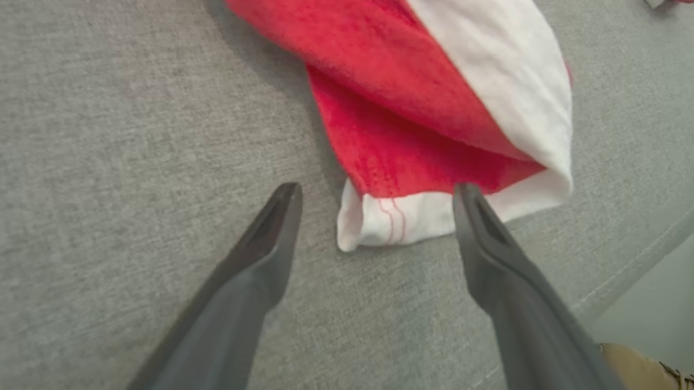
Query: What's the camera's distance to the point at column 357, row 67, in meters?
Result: Looks like 0.108 m.
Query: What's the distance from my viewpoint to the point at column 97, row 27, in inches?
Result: Around 4.2 in.
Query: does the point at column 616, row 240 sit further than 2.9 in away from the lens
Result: Yes.
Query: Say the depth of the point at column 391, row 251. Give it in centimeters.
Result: Its depth is about 12.5 cm.
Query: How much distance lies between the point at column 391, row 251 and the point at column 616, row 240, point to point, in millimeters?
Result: They're about 133 mm apart.
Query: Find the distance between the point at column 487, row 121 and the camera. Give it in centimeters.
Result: The depth is 10.7 cm.
